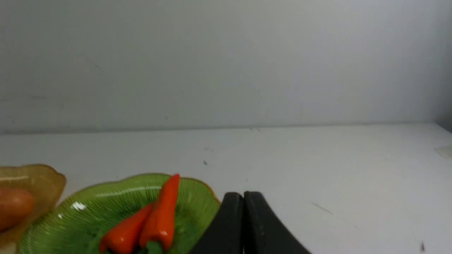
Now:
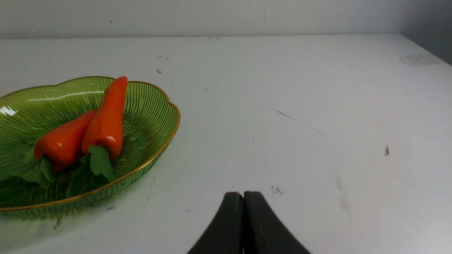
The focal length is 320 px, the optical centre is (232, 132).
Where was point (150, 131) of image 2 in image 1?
[197, 225]
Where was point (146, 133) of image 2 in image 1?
[194, 226]
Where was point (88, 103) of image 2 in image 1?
[144, 195]
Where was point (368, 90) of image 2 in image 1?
[405, 184]
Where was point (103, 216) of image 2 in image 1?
out of view
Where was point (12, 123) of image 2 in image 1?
[80, 215]
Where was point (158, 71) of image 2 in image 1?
[204, 162]
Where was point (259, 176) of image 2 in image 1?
out of view
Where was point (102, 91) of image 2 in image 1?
[158, 187]
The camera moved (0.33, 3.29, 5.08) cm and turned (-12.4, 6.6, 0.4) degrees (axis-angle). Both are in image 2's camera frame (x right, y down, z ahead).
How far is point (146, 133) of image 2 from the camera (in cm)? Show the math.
In image 1: (194, 226)
Lens distortion: small
With the camera's turn undone = (194, 226) rotated by (12.4, -6.6, -0.4) degrees = (158, 156)
Parallax in y = 156 − 133 = 23 px
Pixels from centre = 156 − 132 = 24 px
Depth = (focal length × move down − pixels from centre × move ahead) / parallax = (320 × 3.29 − 24 × 5.08) / 23 = (1052.8 − 121.92) / 23 = 930.88 / 23 = 40.5 cm
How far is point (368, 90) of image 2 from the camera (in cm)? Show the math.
In image 1: (405, 184)
Lens distortion: small
With the camera's turn undone = (405, 184) rotated by (12.4, -6.6, -0.4) degrees = (358, 112)
Parallax in y = 112 − 90 = 22 px
Pixels from centre = 112 − 132 = -20 px
Depth = (focal length × move down − pixels from centre × move ahead) / parallax = (320 × 3.29 − (-20) × 5.08) / 22 = (1052.8 − (-101.6)) / 22 = 1154.4 / 22 = 52.5 cm
